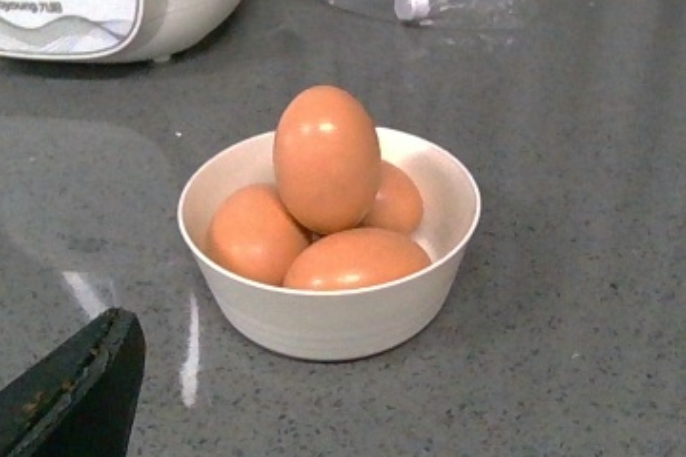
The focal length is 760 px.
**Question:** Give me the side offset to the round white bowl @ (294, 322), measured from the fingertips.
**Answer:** left: 3.7 centimeters

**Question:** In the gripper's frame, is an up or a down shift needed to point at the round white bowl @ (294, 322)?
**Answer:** down

